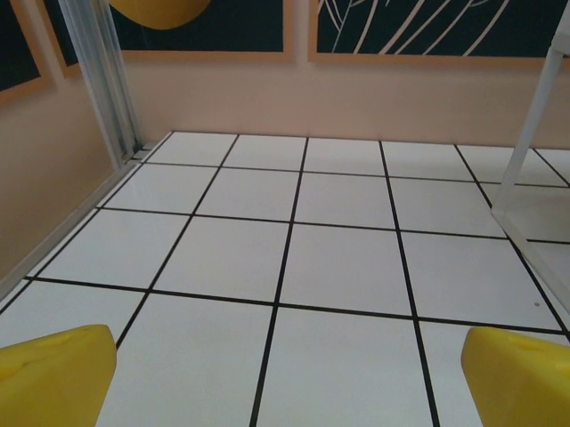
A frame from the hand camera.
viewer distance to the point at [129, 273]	11.3 inches.
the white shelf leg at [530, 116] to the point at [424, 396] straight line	9.6 inches.
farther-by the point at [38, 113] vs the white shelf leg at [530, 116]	3.2 inches.
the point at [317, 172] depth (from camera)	16.4 inches.
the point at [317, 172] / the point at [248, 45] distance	7.2 inches.
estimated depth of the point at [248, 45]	17.3 inches.
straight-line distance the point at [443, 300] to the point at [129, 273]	9.7 inches.
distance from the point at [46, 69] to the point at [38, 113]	2.1 inches.
